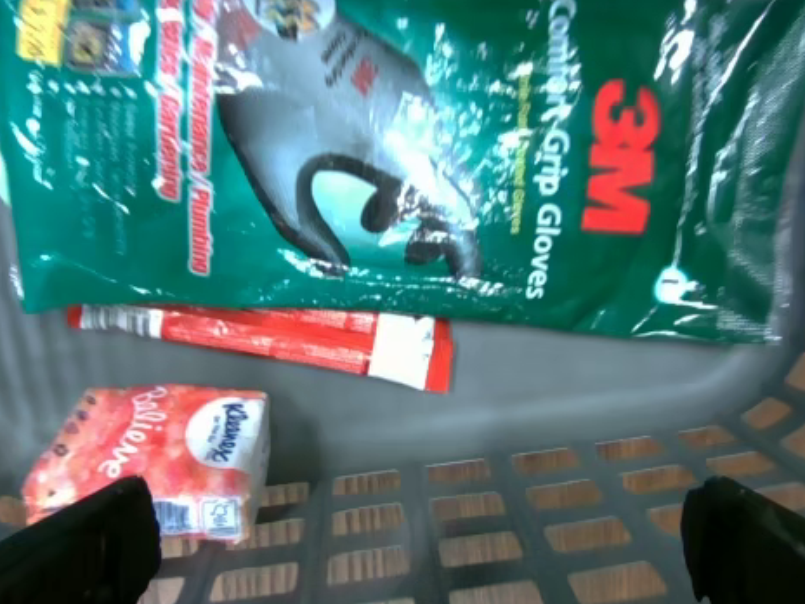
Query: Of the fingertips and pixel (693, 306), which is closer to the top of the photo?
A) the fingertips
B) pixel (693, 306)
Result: B)
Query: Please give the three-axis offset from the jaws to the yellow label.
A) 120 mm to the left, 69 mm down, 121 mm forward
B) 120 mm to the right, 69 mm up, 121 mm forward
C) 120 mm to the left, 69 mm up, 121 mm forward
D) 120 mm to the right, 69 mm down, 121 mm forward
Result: C)
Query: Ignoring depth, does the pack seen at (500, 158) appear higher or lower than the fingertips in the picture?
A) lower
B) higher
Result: B)
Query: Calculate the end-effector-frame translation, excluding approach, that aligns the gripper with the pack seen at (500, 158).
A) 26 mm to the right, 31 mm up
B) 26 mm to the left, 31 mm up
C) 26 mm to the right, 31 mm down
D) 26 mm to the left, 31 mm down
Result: A)
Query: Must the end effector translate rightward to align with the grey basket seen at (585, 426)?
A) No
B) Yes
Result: B)
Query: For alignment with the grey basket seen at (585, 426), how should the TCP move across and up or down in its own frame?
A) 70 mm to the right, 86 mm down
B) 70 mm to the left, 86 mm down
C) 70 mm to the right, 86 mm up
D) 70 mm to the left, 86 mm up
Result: A)
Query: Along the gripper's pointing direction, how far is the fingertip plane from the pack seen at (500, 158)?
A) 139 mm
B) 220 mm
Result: A)
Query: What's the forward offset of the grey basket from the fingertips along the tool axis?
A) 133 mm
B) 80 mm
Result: A)
